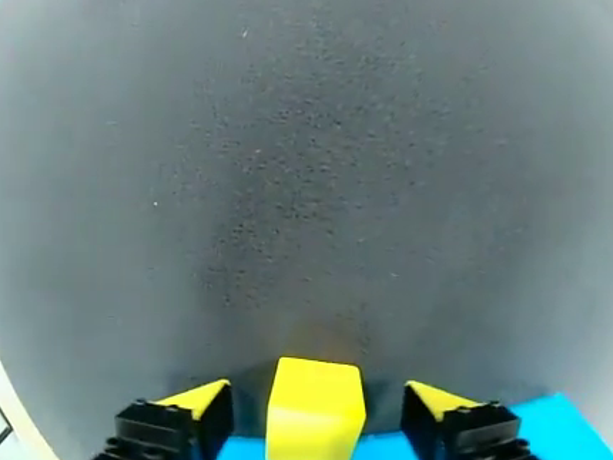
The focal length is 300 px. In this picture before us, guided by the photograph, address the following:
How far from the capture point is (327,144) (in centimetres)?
9.2

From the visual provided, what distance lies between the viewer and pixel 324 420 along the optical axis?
0.253 feet

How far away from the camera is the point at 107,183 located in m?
0.10

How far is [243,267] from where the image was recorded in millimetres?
100

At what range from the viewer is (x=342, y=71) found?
8.9 cm

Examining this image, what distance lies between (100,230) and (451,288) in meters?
0.14

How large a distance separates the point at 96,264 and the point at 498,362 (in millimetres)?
176

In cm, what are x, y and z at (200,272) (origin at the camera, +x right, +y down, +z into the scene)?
(-3.8, 1.4, 10.1)

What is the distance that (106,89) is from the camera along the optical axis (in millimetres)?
93

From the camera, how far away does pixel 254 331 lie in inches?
4.04

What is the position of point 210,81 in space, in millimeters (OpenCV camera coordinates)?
(-33, -52, 91)

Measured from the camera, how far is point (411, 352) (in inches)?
3.96

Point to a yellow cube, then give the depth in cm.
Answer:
(314, 412), 7.8 cm

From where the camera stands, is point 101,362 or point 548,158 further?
point 101,362

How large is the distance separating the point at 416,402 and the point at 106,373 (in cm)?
14.2

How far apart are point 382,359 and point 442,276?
0.04 metres
